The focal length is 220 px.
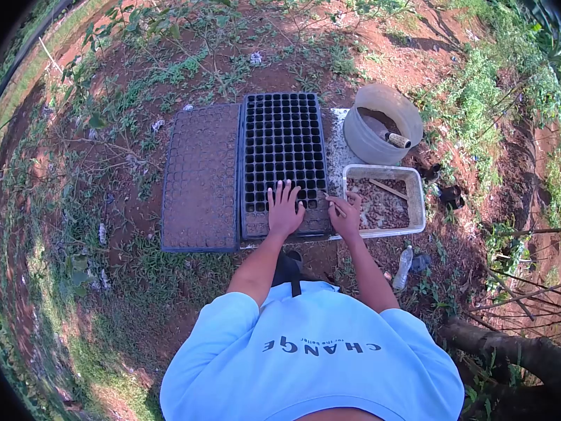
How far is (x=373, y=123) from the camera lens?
2.241 ft

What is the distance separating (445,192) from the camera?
131.2 cm

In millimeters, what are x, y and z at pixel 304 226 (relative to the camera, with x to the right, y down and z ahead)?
(71, 48, 640)

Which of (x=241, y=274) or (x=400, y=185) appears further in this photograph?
(x=400, y=185)

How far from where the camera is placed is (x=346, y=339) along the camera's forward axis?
0.263 meters

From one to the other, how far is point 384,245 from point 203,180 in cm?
123.4

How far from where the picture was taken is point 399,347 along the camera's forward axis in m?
0.222

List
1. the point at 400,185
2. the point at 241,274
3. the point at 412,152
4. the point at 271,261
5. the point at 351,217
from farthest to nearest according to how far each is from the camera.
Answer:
1. the point at 412,152
2. the point at 400,185
3. the point at 351,217
4. the point at 271,261
5. the point at 241,274

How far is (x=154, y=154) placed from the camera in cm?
151.9

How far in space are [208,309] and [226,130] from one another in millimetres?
579

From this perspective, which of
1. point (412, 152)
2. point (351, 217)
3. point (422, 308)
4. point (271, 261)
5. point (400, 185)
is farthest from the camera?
point (412, 152)

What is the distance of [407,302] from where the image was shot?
1224mm

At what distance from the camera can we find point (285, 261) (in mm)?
1195

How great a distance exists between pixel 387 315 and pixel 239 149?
2.056 ft

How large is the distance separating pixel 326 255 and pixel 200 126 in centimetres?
108.3

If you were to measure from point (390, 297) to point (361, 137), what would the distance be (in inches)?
18.02

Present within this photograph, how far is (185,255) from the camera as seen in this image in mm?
1377

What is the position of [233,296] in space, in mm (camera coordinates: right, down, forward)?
(-79, 141, 327)

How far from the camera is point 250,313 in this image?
0.309 metres

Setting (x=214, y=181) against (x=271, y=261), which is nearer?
(x=271, y=261)

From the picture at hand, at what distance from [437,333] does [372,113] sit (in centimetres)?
145.6

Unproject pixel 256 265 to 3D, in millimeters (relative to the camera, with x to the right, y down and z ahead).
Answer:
(-50, 113, 429)

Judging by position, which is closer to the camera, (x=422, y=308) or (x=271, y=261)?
(x=271, y=261)
